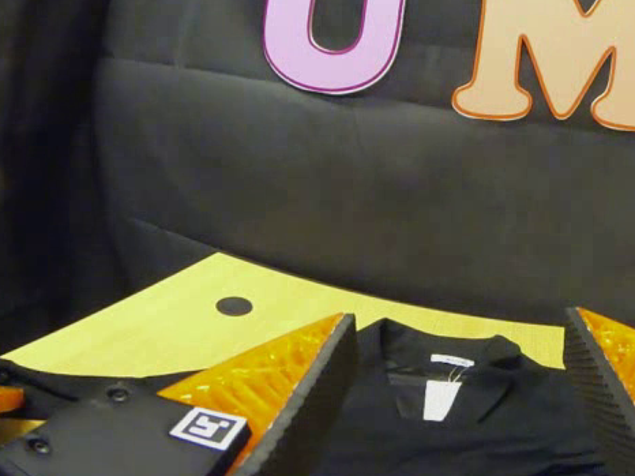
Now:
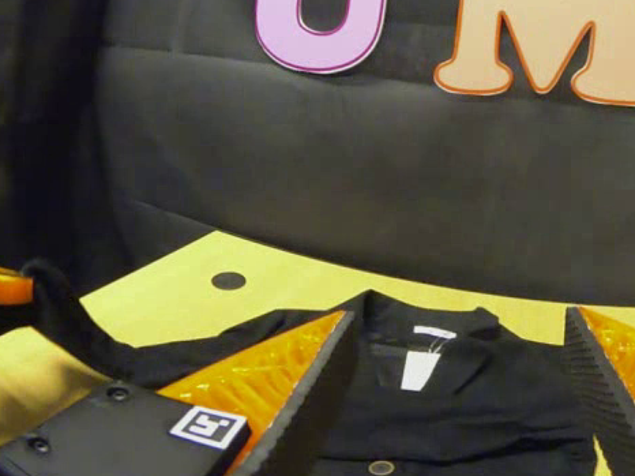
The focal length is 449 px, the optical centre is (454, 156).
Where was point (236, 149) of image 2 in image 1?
[241, 168]
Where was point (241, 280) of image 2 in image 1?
[247, 305]
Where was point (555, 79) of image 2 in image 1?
[574, 105]
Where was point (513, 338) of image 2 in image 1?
[534, 366]
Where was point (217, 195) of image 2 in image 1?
[221, 216]
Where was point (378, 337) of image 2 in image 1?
[394, 366]
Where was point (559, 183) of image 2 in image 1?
[576, 209]
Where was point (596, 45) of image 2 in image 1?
[616, 71]
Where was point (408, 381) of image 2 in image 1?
[429, 411]
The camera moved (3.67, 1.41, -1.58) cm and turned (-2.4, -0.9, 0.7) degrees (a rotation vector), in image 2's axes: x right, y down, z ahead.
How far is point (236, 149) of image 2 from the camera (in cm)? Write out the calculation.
Match in image 1: (241, 168)
Lens distortion: too large to triangulate
Estimated depth ≈ 78.9 cm
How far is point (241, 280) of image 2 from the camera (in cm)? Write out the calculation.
Match in image 1: (247, 305)
Lens distortion: too large to triangulate
Estimated depth ≈ 61.5 cm
